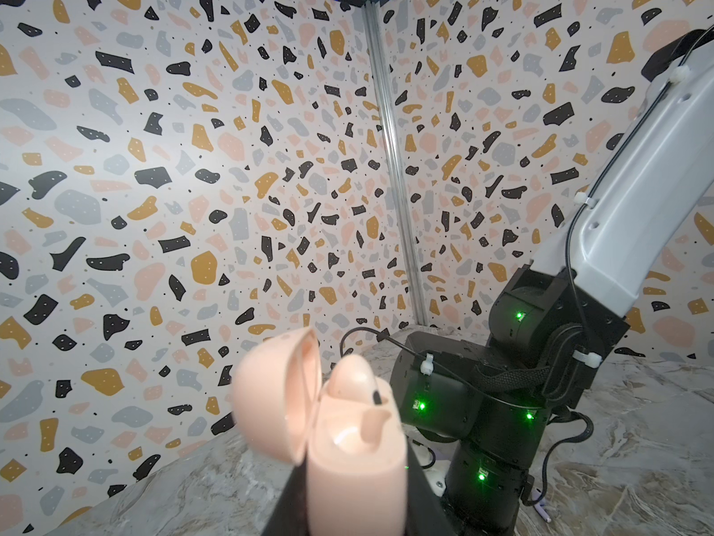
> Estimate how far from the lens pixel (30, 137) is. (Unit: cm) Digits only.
47.9
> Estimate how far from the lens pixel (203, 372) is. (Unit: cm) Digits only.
63.0
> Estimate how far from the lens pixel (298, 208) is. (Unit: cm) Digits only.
78.4
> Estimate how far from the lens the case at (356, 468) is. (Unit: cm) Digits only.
6.4
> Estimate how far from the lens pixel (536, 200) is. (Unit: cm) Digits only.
74.2
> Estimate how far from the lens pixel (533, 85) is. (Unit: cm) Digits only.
70.4
